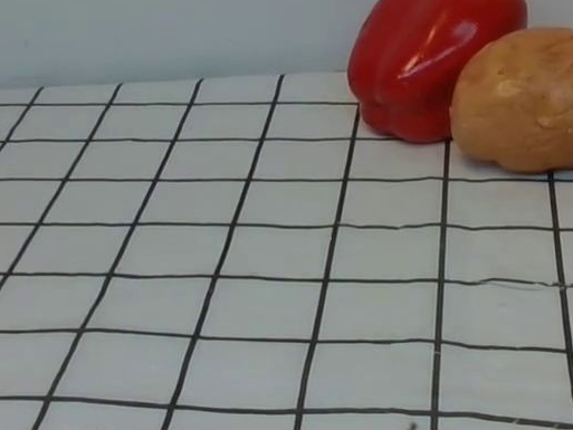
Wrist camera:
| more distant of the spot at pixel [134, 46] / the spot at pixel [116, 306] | spot at pixel [134, 46] |
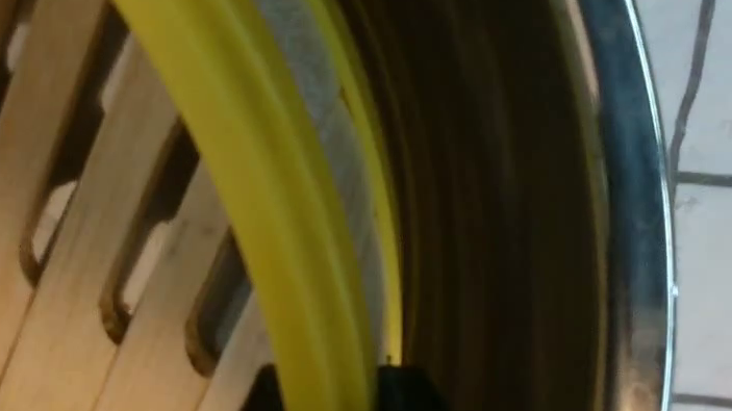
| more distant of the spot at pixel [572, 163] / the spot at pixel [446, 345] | spot at pixel [446, 345] |
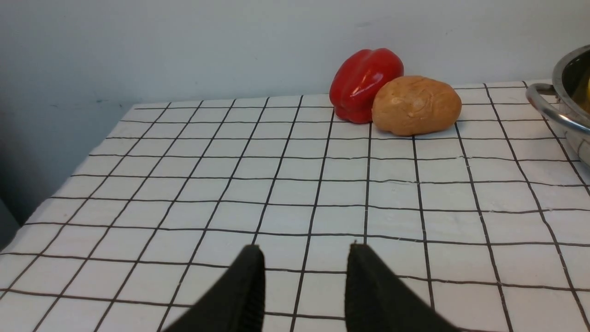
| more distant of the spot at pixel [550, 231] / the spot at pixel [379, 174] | spot at pixel [379, 174] |
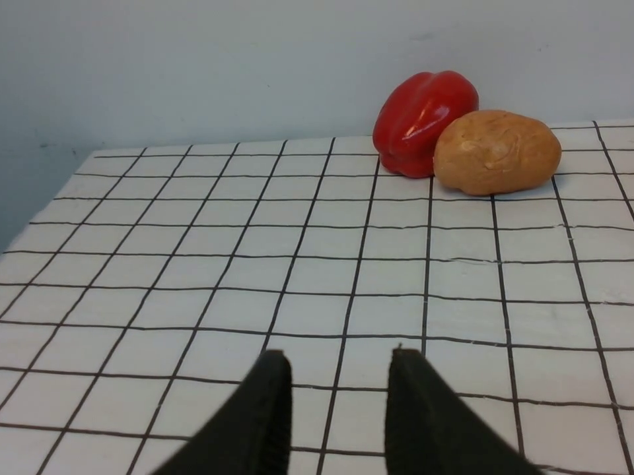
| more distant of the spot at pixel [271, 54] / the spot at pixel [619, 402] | spot at pixel [271, 54] |
